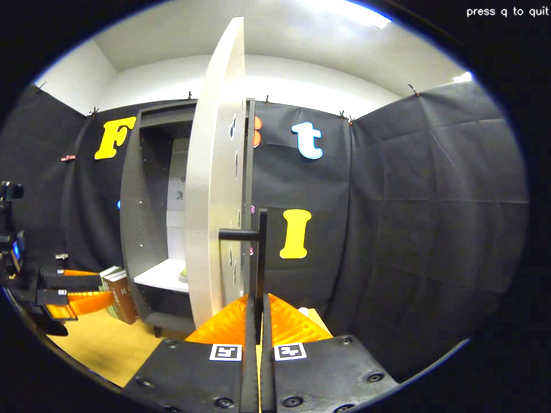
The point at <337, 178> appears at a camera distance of 39.6 inches.
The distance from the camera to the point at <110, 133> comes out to 25.0 inches.
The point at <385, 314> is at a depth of 25.3 inches.
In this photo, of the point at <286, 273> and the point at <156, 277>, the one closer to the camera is the point at <156, 277>.
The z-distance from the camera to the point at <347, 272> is 37.4 inches.
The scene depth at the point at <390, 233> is 29.4 inches.
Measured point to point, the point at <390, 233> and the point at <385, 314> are 18.1 inches apart.
